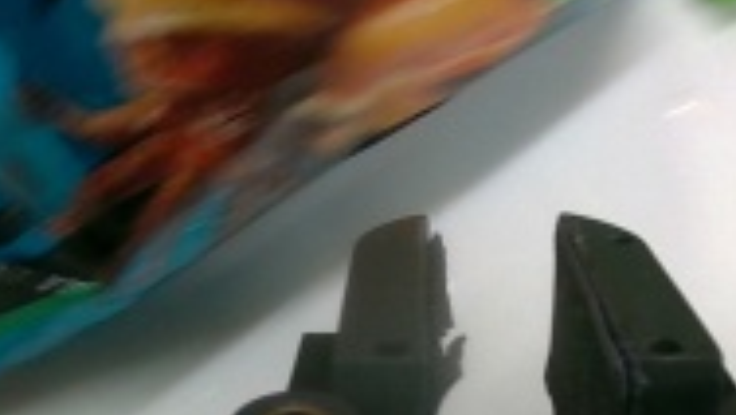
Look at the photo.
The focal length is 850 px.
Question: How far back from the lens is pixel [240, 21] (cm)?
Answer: Depth: 9.2 centimetres.

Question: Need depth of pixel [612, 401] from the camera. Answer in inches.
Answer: About 3.0 inches.

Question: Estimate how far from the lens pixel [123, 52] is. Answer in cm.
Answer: Close to 8.9 centimetres.

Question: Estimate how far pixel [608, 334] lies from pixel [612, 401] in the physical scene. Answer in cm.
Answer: My estimate is 0.7 centimetres.

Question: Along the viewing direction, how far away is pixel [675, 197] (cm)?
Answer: About 17.0 centimetres from the camera.

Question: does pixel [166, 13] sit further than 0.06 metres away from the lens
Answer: yep

